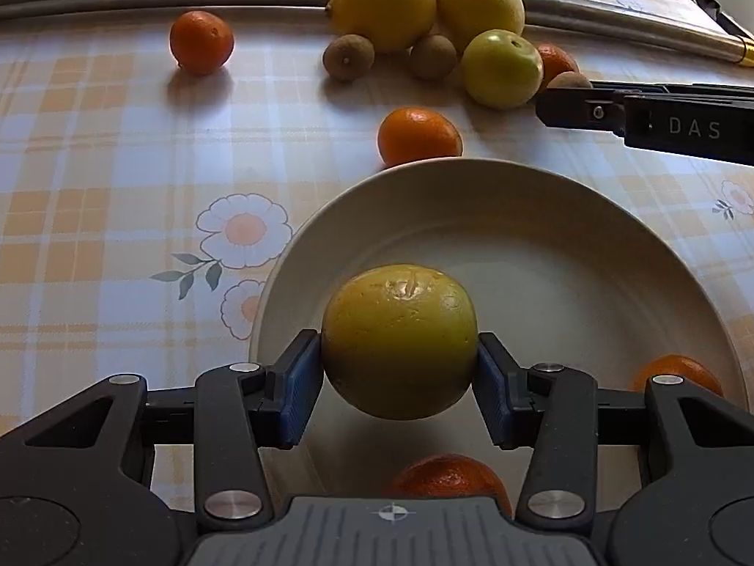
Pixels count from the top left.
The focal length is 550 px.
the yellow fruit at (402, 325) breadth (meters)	0.039
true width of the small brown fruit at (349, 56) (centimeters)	2.8
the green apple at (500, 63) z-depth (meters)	0.290
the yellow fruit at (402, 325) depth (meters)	0.131
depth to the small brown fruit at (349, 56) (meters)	0.286
